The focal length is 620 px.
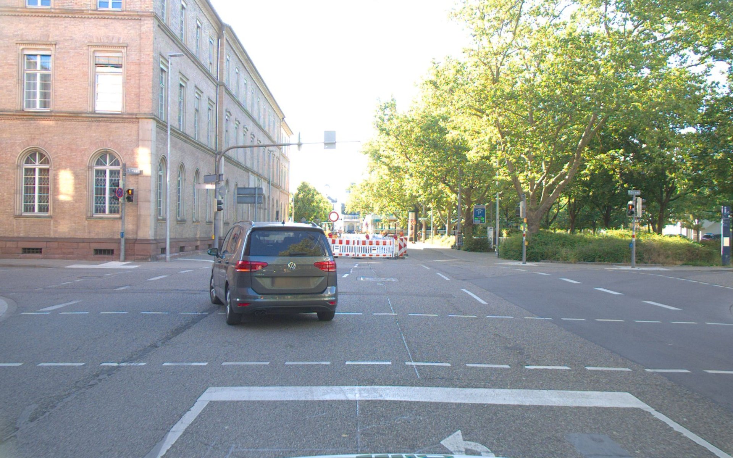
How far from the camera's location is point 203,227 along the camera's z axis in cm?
3576

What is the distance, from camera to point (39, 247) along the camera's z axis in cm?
2620

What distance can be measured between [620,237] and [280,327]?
27.5 m

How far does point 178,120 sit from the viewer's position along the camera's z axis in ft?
99.9

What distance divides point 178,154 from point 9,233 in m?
8.18

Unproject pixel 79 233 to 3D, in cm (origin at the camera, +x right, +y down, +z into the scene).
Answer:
(-1257, 35, 2641)

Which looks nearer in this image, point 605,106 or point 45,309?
point 45,309

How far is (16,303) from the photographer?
12.7 m

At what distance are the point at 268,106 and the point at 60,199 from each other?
35.0 meters

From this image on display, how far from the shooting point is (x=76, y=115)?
26316 mm

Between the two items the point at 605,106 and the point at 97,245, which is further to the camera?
the point at 605,106

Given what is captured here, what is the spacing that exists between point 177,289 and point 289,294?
7.05 m

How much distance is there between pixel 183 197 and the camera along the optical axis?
1259 inches

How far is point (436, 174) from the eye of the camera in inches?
1972

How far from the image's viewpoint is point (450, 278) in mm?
19562

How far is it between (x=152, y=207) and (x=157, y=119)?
3646 millimetres

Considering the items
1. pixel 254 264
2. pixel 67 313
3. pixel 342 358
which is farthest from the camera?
pixel 67 313

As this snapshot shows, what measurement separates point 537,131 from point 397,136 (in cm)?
2186

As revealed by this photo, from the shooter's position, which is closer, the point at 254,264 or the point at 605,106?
the point at 254,264

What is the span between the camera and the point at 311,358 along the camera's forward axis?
730 centimetres

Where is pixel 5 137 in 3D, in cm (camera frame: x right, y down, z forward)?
(-1567, -355, 2632)

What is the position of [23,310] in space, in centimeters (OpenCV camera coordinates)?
(-656, 153, 1160)

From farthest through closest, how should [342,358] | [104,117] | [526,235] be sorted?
[526,235]
[104,117]
[342,358]
